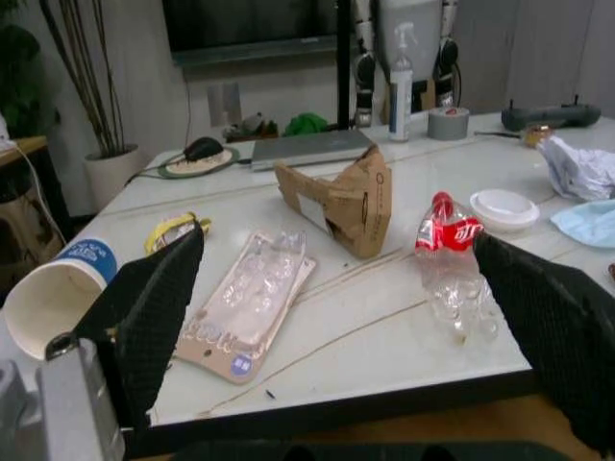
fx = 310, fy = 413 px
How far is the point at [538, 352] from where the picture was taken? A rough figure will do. 9 cm
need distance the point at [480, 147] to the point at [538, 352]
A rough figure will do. 78 cm
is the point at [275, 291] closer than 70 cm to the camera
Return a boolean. true
